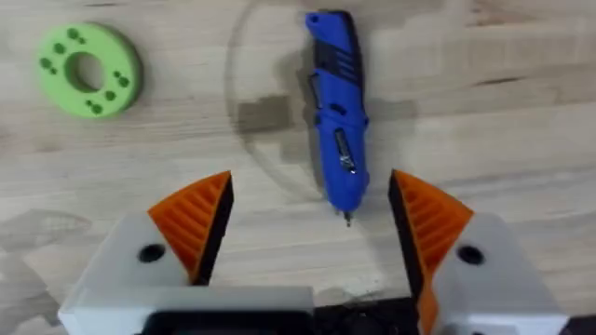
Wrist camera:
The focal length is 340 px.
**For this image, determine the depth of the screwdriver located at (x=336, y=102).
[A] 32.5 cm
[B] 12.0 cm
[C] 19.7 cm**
A

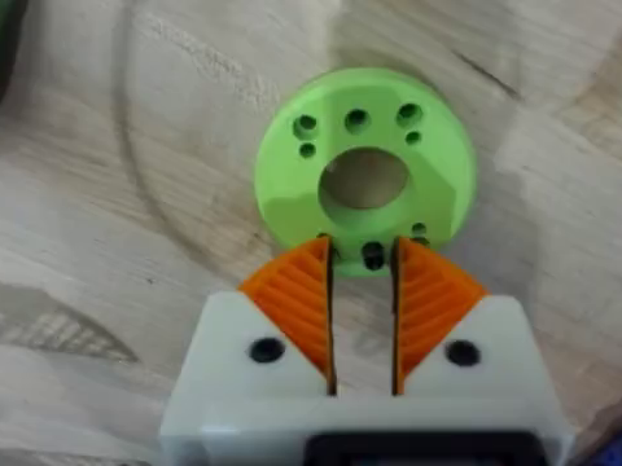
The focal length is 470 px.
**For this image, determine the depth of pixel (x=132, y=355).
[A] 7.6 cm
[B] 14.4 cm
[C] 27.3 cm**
C

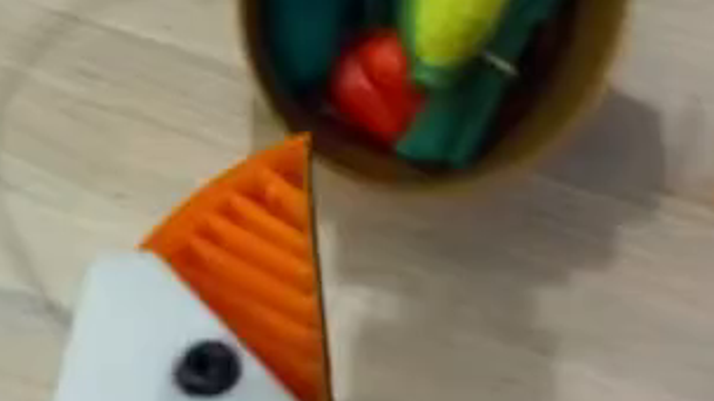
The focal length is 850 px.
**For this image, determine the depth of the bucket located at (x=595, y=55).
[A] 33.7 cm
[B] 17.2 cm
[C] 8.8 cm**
A

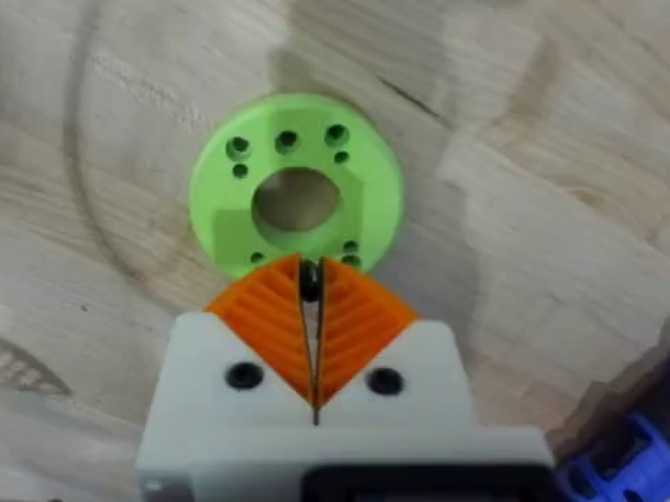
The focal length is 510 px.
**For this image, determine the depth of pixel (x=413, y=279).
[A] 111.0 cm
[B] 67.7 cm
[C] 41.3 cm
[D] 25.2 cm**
D

